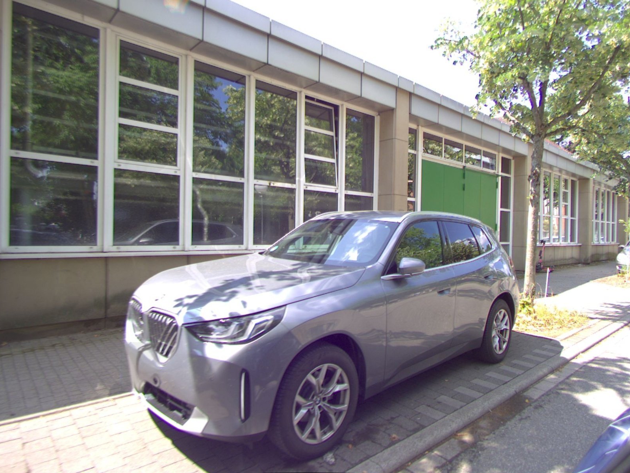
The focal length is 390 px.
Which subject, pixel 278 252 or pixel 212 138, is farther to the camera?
pixel 212 138

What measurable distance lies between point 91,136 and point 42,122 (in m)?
0.59

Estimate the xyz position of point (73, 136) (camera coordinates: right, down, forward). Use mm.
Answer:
(-3415, -1356, 5456)

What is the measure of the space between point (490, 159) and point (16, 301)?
15346 mm

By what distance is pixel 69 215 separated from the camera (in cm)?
523

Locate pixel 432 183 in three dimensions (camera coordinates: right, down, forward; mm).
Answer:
(3250, -1397, 10872)

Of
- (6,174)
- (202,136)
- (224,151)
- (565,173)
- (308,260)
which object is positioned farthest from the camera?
(565,173)

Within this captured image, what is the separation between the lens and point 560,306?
25.8 feet

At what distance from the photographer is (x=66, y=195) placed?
5.23 metres

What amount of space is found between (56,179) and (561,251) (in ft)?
61.6

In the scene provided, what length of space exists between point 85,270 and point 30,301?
680 millimetres

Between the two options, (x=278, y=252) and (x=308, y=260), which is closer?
(x=308, y=260)

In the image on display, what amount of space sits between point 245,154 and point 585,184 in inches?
748

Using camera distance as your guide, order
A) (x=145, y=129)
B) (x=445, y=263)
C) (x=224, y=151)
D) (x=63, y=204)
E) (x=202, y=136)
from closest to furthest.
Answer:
(x=445, y=263), (x=63, y=204), (x=145, y=129), (x=202, y=136), (x=224, y=151)

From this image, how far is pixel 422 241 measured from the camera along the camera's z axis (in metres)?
4.17

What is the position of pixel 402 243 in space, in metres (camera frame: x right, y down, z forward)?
(0.74, 0.05, 3.33)

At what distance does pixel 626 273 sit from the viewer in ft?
41.4

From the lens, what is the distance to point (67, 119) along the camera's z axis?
5417mm

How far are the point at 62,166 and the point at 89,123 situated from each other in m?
0.72

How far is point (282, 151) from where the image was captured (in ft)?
25.0

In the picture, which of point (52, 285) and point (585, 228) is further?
point (585, 228)

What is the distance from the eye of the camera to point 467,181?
39.7ft

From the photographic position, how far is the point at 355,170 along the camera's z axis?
9.36m
